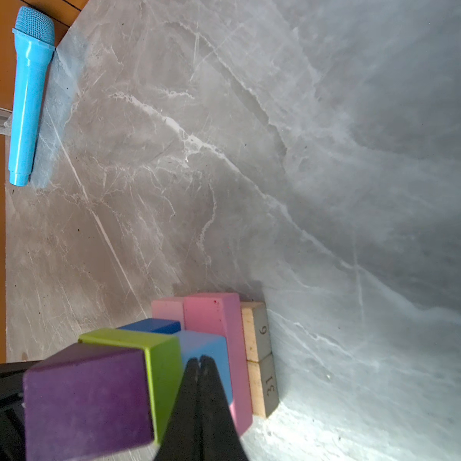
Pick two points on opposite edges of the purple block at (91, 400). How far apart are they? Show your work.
Actual span: about 4.0 cm
Opposite edges: (24, 404), (148, 397)
Span in the image = sqrt((148 - 24)^2 + (404 - 397)^2) = 124 px
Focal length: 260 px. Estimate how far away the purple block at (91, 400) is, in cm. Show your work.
Distance = focal length * actual span / span in the image = 260 * 4.0 / 124 = 8.4 cm
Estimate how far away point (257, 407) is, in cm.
12.9
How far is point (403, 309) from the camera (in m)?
0.10
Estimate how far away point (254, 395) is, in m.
0.13
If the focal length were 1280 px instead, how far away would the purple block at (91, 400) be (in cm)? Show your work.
Distance = focal length * actual span / span in the image = 1280 * 4.0 / 124 = 41.3 cm
